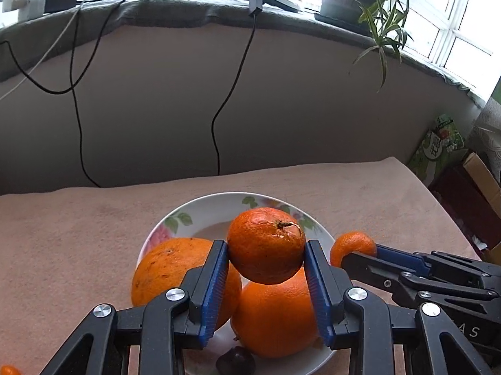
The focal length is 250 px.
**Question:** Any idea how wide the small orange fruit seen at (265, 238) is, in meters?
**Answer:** 0.036 m.

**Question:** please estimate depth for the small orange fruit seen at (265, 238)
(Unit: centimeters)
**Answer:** 10.9 cm.

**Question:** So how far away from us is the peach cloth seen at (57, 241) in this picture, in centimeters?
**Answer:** 17.9 cm.

